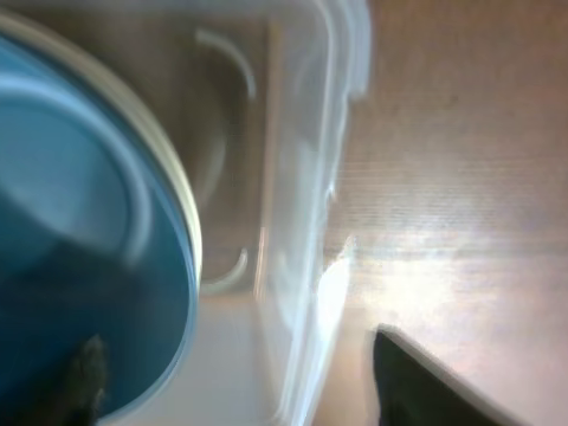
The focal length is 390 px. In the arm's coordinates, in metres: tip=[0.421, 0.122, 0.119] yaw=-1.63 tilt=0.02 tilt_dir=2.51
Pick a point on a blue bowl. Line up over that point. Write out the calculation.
Blue bowl: pixel (21, 246)
Spot straight below the gripper: (230, 176)
Gap right in the image ≈ -0.108 m
Gap up in the image ≈ -0.028 m
Image right, in the arm's axes = (cos(yaw), sin(yaw)) = (cos(-1.63), sin(-1.63)) = (-0.059, -0.998)
Image up, in the arm's axes = (-sin(yaw), cos(yaw)) = (0.998, -0.059)
Move = gap right * image right + gap up * image up = -0.108 * (-0.059, -0.998) + (-0.028) * (0.998, -0.059) = (-0.022, 0.109) m
Target = tip + move = (0.421, 0.122) + (-0.022, 0.109) = (0.399, 0.231) m
Distance to move = sqrt((-0.022)^2 + 0.109^2) = 0.111 m
Already lined up (within 0.02 m)? 0.111 >= 0.02, so no
